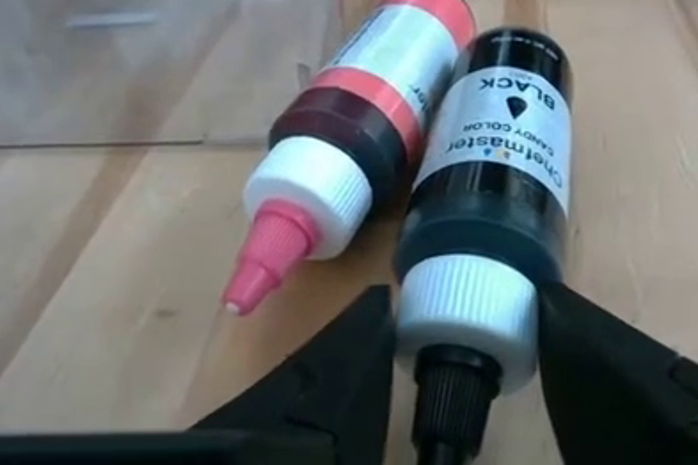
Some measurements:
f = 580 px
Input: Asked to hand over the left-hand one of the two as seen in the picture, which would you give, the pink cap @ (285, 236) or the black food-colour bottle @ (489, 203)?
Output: the pink cap
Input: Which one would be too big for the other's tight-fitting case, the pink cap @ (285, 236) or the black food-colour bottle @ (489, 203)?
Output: the black food-colour bottle
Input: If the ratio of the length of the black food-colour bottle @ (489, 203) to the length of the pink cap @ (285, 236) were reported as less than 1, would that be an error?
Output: yes
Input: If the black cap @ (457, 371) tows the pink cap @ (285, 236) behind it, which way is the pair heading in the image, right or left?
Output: right
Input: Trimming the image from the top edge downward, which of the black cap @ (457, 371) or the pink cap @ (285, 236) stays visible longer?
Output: the black cap
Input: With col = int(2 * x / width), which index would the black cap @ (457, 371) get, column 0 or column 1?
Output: column 1
